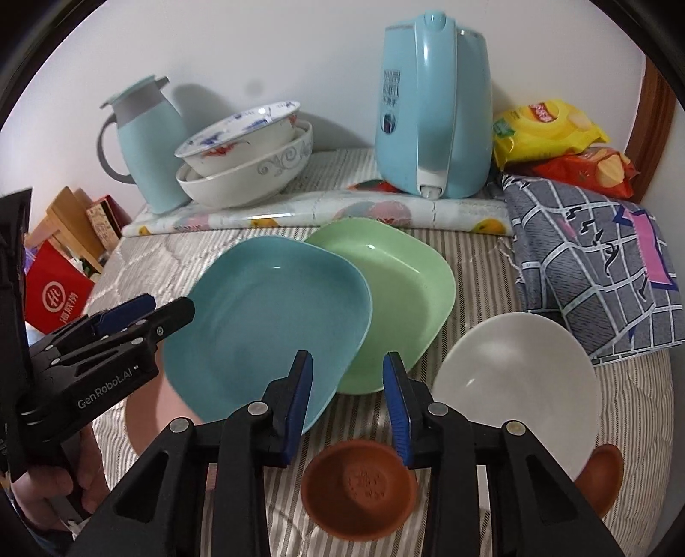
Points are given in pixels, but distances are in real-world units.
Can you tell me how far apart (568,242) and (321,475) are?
250 millimetres

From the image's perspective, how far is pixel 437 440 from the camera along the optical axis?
2.63 inches

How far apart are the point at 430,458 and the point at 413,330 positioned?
14.6 cm

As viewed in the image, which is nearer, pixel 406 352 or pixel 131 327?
pixel 131 327

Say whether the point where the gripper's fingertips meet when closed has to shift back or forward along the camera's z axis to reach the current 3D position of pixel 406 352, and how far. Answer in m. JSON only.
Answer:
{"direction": "forward", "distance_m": 0.064}

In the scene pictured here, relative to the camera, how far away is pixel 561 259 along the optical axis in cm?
15.5

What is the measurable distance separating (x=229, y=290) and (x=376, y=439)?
0.527 ft

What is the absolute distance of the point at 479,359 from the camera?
0.15 meters

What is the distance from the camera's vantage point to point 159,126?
10.22 inches

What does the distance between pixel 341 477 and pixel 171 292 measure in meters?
0.27

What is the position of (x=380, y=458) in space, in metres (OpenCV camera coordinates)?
(0.020, 0.104, 0.141)

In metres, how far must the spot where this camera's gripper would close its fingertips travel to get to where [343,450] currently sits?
0.06

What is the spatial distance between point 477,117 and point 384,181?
0.485 ft

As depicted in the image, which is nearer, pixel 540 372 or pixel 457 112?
pixel 540 372

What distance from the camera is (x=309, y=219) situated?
26.9cm

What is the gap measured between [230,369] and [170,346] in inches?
1.97

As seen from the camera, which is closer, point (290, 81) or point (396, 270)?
point (396, 270)

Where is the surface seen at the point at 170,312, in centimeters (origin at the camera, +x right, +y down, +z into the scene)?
(-11.0, 1.2, 13.7)

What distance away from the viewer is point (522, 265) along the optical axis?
199mm

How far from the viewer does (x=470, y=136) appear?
209mm

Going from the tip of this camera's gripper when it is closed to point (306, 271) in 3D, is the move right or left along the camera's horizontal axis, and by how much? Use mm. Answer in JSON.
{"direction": "left", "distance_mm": 31}

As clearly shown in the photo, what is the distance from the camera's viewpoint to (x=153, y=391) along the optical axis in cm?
19.5

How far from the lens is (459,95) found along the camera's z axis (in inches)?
6.96

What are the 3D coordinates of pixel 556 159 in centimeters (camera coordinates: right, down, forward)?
(26.1, -16.6, 22.0)

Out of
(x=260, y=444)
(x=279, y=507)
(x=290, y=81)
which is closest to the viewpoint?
(x=260, y=444)

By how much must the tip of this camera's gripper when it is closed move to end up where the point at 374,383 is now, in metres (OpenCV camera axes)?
(0.017, 0.026, 0.043)

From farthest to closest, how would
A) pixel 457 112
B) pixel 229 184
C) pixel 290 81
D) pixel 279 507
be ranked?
1. pixel 290 81
2. pixel 229 184
3. pixel 457 112
4. pixel 279 507
